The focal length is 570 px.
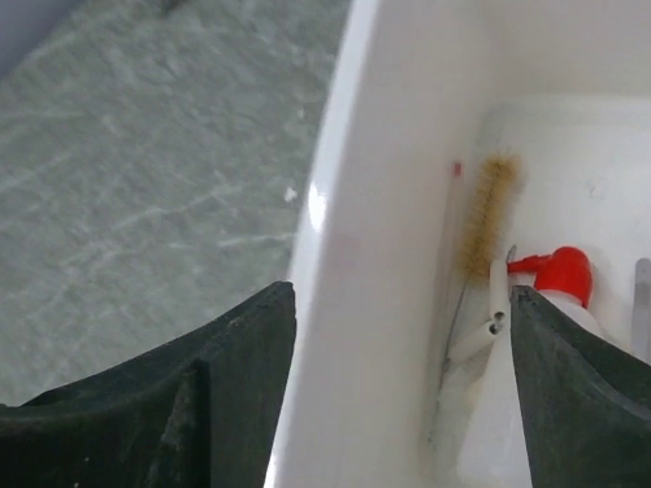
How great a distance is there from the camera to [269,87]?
0.481 m

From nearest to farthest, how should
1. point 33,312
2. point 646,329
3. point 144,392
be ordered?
1. point 144,392
2. point 646,329
3. point 33,312

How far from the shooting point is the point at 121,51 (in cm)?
55.6

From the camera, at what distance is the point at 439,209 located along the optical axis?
1.128 feet

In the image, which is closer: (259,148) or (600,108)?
(600,108)

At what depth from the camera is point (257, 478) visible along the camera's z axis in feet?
0.405

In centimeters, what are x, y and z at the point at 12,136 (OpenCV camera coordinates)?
(-29.0, -10.2, 58.0)

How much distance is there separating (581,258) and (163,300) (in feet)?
1.040

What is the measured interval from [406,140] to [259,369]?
0.615 ft

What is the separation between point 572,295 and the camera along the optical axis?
1.012 feet

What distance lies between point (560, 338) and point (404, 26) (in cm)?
20.7

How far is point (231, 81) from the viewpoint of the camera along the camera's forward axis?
0.499 metres

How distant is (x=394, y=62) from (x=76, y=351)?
1.194 feet

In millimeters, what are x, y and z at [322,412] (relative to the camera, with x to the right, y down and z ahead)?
(0, 67, 232)

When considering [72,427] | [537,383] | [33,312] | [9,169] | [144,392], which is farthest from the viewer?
[9,169]

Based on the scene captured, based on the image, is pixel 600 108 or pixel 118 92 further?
pixel 118 92

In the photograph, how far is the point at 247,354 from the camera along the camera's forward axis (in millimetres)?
114

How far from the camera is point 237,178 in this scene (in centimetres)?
47.1

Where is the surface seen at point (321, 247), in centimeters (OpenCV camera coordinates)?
(-0.1, 0.1, 22.5)

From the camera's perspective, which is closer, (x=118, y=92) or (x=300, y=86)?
(x=300, y=86)

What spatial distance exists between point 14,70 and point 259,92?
0.278 metres

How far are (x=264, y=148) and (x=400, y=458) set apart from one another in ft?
0.869

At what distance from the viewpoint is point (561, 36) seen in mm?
315
